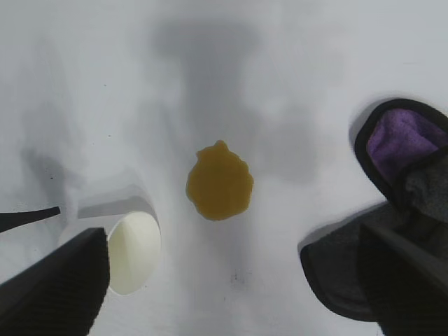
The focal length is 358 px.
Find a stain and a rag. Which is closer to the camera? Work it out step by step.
Stain: pixel (219, 182), depth ≈ 31.6 cm
Rag: pixel (335, 261), depth ≈ 26.3 cm
Depths: 26.3 < 31.6
Closer to the camera: rag
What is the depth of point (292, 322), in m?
0.291
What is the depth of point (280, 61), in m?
0.295
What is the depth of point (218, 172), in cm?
31.7
